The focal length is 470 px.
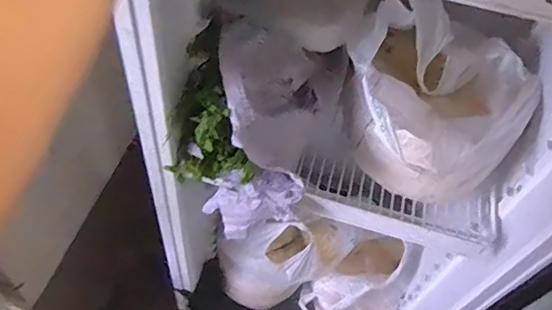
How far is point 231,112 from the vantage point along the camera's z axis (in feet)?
1.78

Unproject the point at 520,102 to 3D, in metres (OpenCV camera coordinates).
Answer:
(0.318, -0.067, 0.634)

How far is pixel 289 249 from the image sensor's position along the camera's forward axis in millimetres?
1015

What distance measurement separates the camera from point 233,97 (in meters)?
0.54

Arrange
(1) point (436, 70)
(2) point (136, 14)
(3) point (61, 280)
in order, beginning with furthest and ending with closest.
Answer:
(3) point (61, 280), (1) point (436, 70), (2) point (136, 14)

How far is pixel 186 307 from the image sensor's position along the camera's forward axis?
1.04 m

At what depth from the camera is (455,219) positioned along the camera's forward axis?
67.3 cm

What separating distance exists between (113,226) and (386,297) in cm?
87.5

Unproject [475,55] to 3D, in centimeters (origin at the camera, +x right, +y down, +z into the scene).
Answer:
(27.4, -13.6, 66.7)

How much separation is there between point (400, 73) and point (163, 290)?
1.07 meters

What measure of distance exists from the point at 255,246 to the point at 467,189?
42.9 centimetres

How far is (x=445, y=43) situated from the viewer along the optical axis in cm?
61.9

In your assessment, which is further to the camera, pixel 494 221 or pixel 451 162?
pixel 494 221

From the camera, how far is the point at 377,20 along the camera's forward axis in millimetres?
589

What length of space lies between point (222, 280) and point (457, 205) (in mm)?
552

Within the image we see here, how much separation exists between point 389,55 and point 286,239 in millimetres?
458

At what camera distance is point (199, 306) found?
1.04 metres

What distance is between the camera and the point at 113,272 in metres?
1.45

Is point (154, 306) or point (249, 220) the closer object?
point (249, 220)

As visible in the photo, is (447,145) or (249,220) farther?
(249,220)

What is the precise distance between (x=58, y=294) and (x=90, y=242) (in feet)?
0.58

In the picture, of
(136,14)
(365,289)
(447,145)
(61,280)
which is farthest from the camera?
(61,280)

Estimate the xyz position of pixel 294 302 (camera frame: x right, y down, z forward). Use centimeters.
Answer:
(3.9, 33.2, 104.3)
